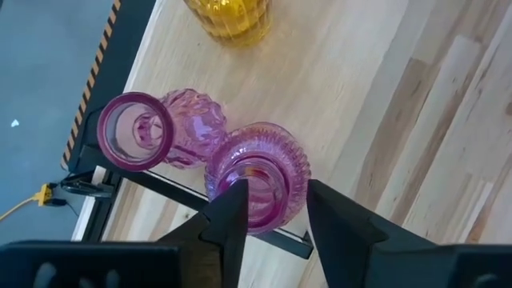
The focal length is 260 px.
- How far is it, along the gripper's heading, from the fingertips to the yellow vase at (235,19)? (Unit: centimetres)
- 9 centimetres from the fingertips.
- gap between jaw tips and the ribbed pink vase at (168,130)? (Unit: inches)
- Something like 2 inches.
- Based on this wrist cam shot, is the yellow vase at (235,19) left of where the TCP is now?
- yes
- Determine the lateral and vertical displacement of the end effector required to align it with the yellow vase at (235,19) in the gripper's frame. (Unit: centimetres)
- Shift 2 centimetres to the left and 8 centimetres up.
